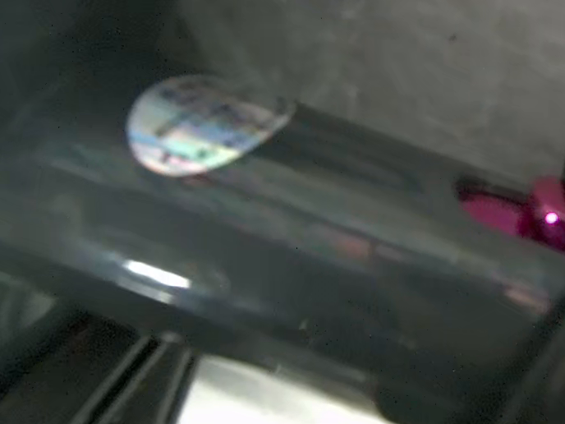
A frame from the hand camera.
1. Given 4 cm, is point <49, 211> nearer the camera than that? True or false?
false
2. How far is it from point <429, 56> over to point <134, 160>? Answer in centimetres.
4.7 cm
3. Estimate how far from the lens point <552, 144> is. Answer in centimetres.
8.4 cm
